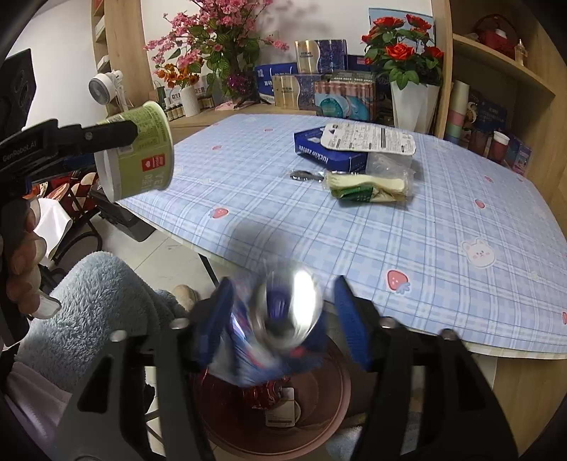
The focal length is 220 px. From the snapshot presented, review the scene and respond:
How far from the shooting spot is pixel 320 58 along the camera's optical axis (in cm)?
69.1

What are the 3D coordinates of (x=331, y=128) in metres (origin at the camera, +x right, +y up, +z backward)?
(0.090, 0.188, -0.379)

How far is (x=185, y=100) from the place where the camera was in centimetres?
105.5

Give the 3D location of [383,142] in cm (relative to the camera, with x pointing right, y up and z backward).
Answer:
(17.0, 14.5, -32.7)

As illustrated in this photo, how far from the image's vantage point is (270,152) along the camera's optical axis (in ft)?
1.520

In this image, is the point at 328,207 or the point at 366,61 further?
the point at 366,61

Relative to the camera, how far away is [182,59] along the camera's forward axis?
0.622m

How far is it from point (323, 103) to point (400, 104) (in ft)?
0.856

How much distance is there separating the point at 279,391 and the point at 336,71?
1087mm

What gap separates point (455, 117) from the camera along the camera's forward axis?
17.94 inches

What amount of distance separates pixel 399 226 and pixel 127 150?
1.012 feet

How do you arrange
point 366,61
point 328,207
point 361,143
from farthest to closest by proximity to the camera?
point 366,61, point 361,143, point 328,207

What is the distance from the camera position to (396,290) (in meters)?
0.201

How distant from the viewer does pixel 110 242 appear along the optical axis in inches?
41.28

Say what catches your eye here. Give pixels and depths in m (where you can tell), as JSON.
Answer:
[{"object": "bin", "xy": [318, 422]}, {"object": "blue wrapper", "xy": [244, 358], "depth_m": 0.110}]

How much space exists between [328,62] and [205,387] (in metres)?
1.090

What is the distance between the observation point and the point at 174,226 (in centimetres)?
33.1

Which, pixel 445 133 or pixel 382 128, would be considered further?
pixel 445 133
